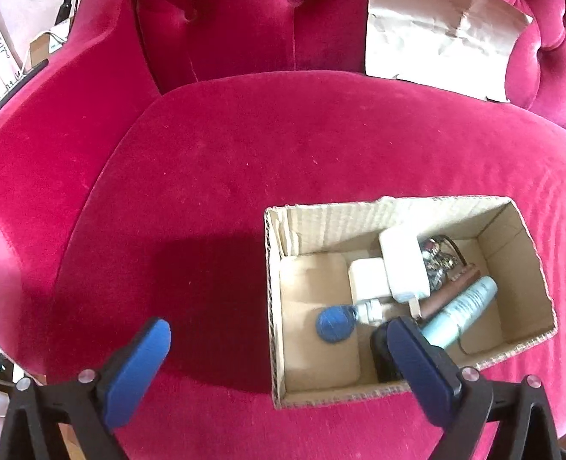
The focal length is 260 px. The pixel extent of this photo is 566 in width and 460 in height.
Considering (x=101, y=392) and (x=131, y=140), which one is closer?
(x=101, y=392)

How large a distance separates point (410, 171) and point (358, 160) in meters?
0.059

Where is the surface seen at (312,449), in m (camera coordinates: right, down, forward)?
(0.023, 0.162, 0.144)

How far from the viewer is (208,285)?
215 millimetres

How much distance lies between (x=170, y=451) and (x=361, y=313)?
0.198 meters

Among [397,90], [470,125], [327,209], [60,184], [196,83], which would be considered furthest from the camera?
[196,83]

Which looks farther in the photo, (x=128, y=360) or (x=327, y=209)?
(x=327, y=209)

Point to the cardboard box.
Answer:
(508, 341)

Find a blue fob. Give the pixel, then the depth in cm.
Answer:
(335, 324), 18.5 cm

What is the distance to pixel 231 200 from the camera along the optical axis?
257mm

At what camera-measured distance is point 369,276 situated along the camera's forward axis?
0.186 metres

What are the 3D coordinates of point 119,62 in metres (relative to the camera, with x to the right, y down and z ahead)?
(-0.274, -0.290, 0.313)

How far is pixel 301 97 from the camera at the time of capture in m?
0.343

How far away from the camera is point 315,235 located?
0.627 feet

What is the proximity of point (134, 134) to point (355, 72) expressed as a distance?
37.4 cm

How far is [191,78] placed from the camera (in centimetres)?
42.6

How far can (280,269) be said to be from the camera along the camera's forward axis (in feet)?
0.691

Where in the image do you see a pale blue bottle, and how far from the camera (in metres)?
(465, 307), 0.162 metres

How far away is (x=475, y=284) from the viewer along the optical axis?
0.171 metres

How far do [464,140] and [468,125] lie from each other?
1.91 inches
